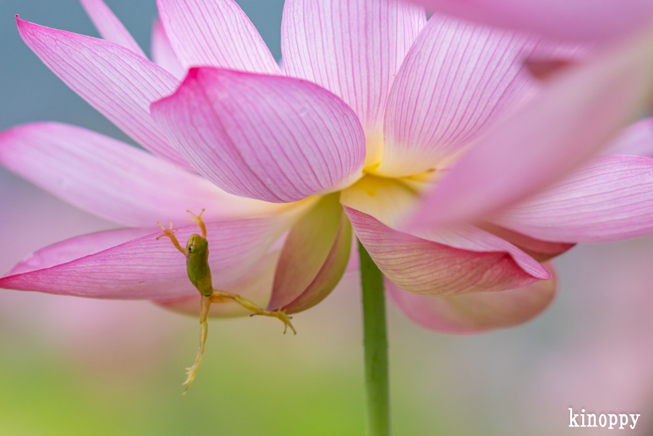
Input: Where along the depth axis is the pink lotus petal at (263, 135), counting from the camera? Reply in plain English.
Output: Depth: 26.4 centimeters.
